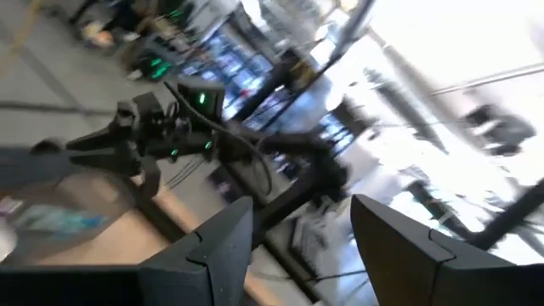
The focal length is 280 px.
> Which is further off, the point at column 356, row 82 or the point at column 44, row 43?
point at column 356, row 82
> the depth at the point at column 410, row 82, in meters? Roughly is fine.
3.9
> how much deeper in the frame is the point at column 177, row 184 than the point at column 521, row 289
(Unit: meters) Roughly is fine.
2.7
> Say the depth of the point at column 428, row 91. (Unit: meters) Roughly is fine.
3.8
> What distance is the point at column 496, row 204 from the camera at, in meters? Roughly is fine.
3.8
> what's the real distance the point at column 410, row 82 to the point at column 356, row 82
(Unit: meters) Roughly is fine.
0.8
